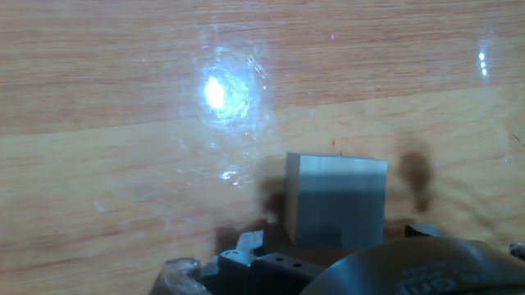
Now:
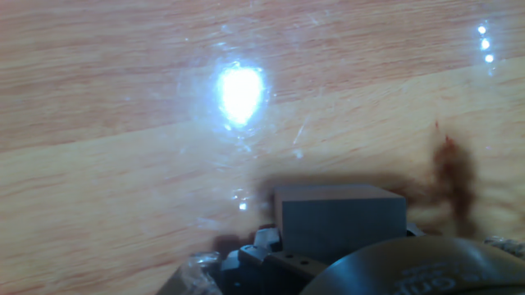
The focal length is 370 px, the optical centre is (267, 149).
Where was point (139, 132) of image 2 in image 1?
[99, 129]
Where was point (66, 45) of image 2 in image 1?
[48, 57]
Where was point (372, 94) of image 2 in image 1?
[286, 115]
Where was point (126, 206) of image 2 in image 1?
[85, 186]
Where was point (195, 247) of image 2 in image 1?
[137, 223]
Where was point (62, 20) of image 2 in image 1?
[47, 37]
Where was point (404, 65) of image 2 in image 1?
[313, 95]
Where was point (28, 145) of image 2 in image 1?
[11, 132]
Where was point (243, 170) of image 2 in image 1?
[180, 165]
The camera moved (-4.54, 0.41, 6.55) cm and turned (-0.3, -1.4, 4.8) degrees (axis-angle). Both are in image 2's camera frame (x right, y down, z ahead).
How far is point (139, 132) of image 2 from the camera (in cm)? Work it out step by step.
In image 1: (99, 129)
Lens distortion: small
Corrected for the turn = (99, 129) rotated by (0.3, 1.4, -4.8) degrees = (109, 141)
Disparity in x = 109 - 139 = -30 px
Pixels from centre = 109 - 267 = -158 px
Depth = (focal length · move right - pixels from centre · move ahead) / disparity = (370 · (-4.54) - (-158) · 6.55) / (-30) = (-1679.8 - (-1034.9)) / (-30) = -644.9 / (-30) = 21.5 cm
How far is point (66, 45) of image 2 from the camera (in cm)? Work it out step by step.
In image 1: (48, 57)
Lens distortion: small
Corrected for the turn = (48, 57) rotated by (0.3, 1.4, -4.8) degrees = (53, 74)
Disparity in y = 74 - 45 = 29 px
Pixels from centre = 74 - 149 = -75 px
Depth = (focal length · move down - pixels from centre · move ahead) / disparity = (370 · 0.41 - (-75) · 6.55) / 29 = (151.7 - (-491.25)) / 29 = 642.95 / 29 = 22.2 cm
